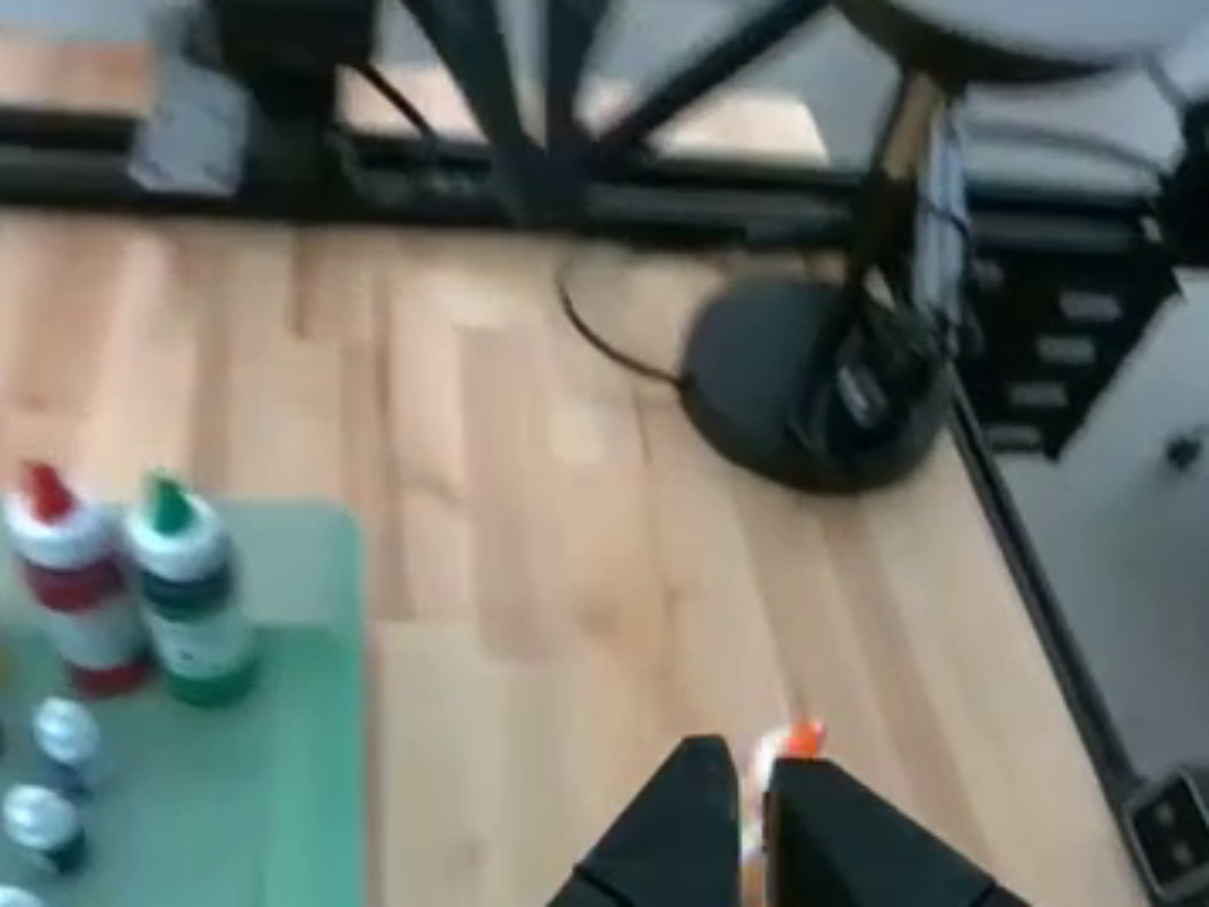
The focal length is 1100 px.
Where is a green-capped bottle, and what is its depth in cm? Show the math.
Position in the image: (174, 533)
Opposite edges: (144, 600), (236, 578)
Apparent size = √((236 - 144)² + (600 - 578)²) = 95 px
Physical size ≈ 3.2 cm
Distance from the camera = focal length · physical size / apparent size = 1100 · 3.2 / 95 = 37.1 cm
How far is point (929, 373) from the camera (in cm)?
58.1
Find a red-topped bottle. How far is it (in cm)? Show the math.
Position in the image: (62, 526)
Opposite edges: (33, 592), (122, 560)
Apparent size = √((122 - 33)² + (592 - 560)²) = 95 px
Physical size ≈ 3.1 cm
Distance from the camera = focal length · physical size / apparent size = 1100 · 3.1 / 95 = 35.9 cm
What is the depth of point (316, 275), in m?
0.608
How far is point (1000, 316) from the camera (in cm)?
77.3
